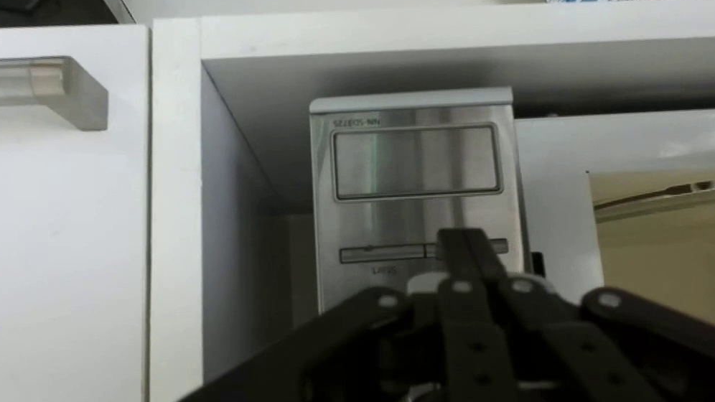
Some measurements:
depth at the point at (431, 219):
21.1 centimetres
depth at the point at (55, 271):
19.4 centimetres
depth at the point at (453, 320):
10.8 centimetres
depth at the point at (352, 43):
21.4 centimetres
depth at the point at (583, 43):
22.0 centimetres
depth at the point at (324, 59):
21.7 centimetres
